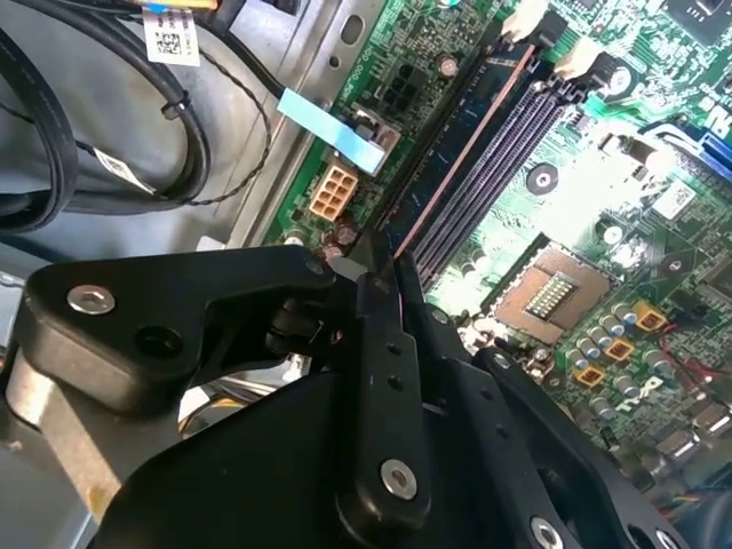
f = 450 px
So how far away from us is pixel (347,261) in this picture? Answer in metres. Answer in JSON.

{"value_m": 0.13}

Camera-to-pixel (296,156) range? Answer in metres. Answer in JSON.

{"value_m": 0.17}

I want to know how far pixel (380,471) is from pixel (42,359). Answer in metres. Answer in JSON.

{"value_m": 0.05}

Determine whether pixel (63,315) is positioned farther from the camera than pixel (257,94). Answer in JSON.

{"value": false}

What distance separates pixel (348,475) from the camera? Answer in metres. Answer in JSON.

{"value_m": 0.06}

